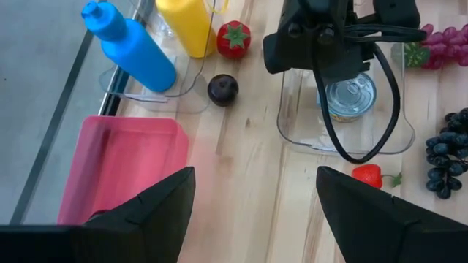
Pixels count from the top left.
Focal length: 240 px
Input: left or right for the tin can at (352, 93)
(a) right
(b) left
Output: (a)
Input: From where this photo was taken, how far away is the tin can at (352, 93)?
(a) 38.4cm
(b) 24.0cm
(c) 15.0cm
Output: (a)
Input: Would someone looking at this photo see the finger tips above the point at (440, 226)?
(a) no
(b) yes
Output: (b)
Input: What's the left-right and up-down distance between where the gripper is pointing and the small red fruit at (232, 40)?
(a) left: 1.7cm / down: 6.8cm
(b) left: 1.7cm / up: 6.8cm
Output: (b)
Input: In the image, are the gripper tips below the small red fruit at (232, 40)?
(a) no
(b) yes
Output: (b)
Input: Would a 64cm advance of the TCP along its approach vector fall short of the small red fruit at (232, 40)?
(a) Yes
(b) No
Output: (b)
